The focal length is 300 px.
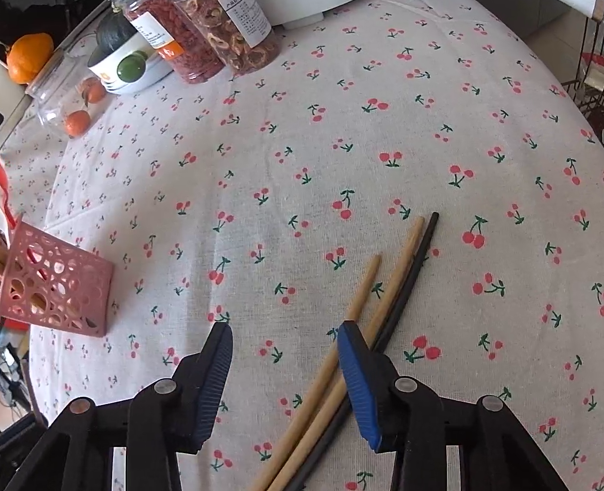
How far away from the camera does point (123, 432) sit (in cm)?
6.0

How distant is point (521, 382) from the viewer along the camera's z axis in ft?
0.339

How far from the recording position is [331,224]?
167mm

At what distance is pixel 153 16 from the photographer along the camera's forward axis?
17.7 centimetres

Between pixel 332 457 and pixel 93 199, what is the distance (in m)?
0.317

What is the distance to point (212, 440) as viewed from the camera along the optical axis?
144 millimetres

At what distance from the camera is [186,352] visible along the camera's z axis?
0.169 m

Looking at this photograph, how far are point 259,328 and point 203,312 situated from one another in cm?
4.0

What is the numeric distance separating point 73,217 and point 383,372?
34.9 cm

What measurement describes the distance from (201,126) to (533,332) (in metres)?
0.276

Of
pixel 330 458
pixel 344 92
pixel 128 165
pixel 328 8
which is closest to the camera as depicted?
pixel 330 458

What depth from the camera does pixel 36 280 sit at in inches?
5.75

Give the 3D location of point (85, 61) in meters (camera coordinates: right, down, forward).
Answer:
(-0.308, -0.273, 0.287)

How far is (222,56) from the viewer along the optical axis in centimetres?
22.6

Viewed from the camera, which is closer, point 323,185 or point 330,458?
point 330,458

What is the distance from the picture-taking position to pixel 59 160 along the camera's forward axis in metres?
0.459

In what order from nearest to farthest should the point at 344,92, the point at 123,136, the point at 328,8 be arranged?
the point at 344,92 < the point at 328,8 < the point at 123,136

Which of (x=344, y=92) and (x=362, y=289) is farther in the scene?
(x=344, y=92)

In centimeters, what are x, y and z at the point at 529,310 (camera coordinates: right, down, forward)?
(11.3, 3.1, 11.4)

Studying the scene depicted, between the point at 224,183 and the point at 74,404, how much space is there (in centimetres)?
17.1

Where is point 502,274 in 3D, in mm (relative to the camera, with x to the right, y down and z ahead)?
(101, 13, 125)

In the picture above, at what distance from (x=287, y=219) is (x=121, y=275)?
5.84 inches

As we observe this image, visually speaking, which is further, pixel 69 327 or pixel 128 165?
pixel 128 165
